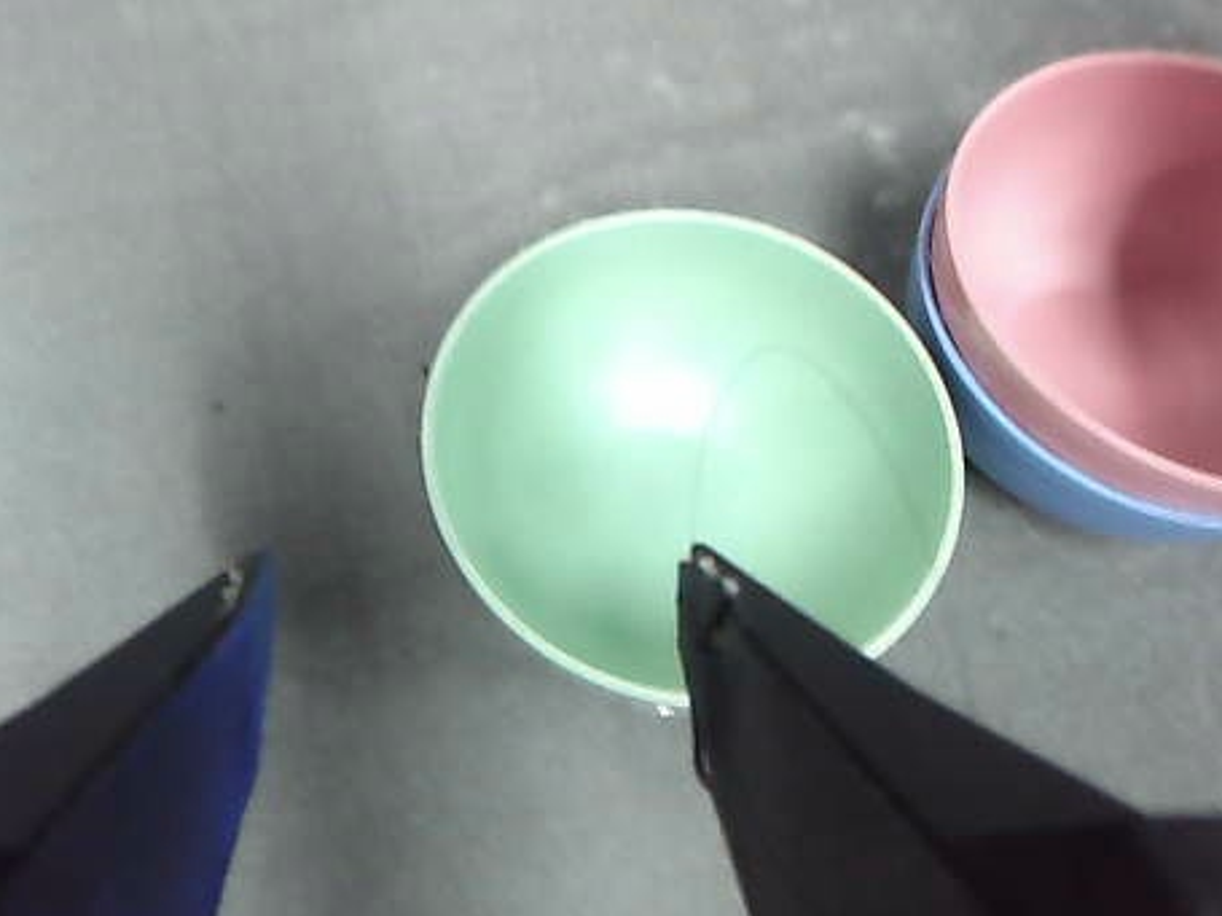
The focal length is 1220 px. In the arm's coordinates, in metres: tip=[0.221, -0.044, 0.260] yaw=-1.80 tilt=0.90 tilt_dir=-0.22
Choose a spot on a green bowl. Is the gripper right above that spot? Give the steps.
Green bowl: pixel (688, 447)
Going straight down, the gripper lands at: (492, 895)
Gap right in the image ≈ 0.068 m
Gap up in the image ≈ 0.136 m
Image right, in the arm's axes = (cos(yaw), sin(yaw)) = (cos(-1.80), sin(-1.80)) = (-0.227, -0.974)
Image up, in the arm's axes = (-sin(yaw), cos(yaw)) = (0.974, -0.227)
Move = gap right * image right + gap up * image up = 0.068 * (-0.227, -0.974) + 0.136 * (0.974, -0.227) = (0.117, -0.097) m
Target = tip + move = (0.221, -0.044) + (0.117, -0.097) = (0.338, -0.141) m
Distance to move = sqrt(0.117^2 + (-0.097)^2) = 0.152 m
Lined up (within 0.02 m)? 0.152 >= 0.02, so no
